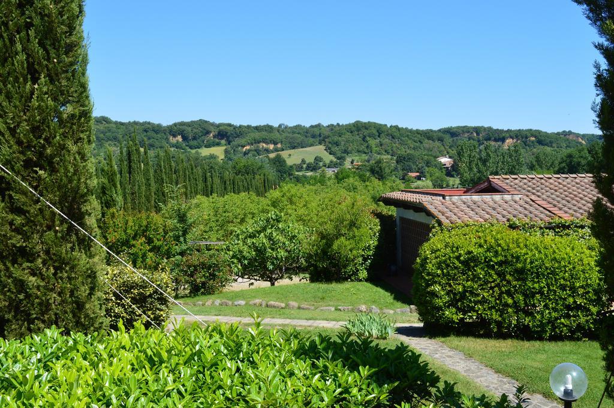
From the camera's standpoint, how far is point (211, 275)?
63.4ft

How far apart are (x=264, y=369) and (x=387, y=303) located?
41.4ft

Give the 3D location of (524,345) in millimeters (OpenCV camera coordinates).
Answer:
(4224, 2743, 9336)

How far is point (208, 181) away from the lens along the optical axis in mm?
55781

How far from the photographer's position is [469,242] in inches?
405

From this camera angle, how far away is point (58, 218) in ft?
21.6

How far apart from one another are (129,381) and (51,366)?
1.00 m

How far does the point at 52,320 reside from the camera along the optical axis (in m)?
6.39

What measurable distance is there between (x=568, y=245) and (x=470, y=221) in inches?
153

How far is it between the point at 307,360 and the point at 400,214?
17.6m

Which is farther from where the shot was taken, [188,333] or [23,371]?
[188,333]

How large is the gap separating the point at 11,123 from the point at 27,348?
10.7ft

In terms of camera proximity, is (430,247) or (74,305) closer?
(74,305)

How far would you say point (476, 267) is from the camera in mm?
9953

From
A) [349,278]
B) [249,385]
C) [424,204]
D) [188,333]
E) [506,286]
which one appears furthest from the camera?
[349,278]

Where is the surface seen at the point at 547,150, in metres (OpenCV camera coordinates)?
(34.55, -7.68, 69.31)

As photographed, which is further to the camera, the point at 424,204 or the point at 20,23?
the point at 424,204

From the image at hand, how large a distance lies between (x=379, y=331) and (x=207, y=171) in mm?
49193

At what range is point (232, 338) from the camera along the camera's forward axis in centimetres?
482

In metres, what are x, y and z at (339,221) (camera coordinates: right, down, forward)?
(1.39, 0.77, 20.56)

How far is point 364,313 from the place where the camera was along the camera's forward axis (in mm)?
10883

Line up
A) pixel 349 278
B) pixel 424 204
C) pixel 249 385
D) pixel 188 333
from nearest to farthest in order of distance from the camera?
pixel 249 385, pixel 188 333, pixel 424 204, pixel 349 278

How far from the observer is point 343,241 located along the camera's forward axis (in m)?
20.2
